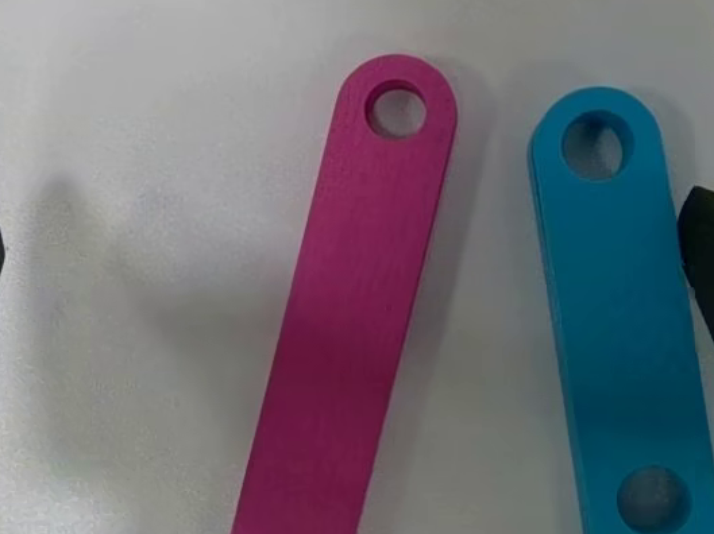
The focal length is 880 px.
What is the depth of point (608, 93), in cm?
12.5
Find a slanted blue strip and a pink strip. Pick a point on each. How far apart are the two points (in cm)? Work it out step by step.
Slanted blue strip: pixel (608, 219), depth ~ 12.5 cm
Pink strip: pixel (379, 175), depth ~ 12.9 cm
Offset in the image plane ~ 3.3 cm
Depth offset = 12.9 - 12.5 = 0.4 cm
Distance = sqrt(offset in the image plane**2 + depth offset**2) = sqrt(3.3**2 + 0.4**2) = 3.3 cm
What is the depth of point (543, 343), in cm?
13.2
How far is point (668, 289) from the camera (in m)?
0.123
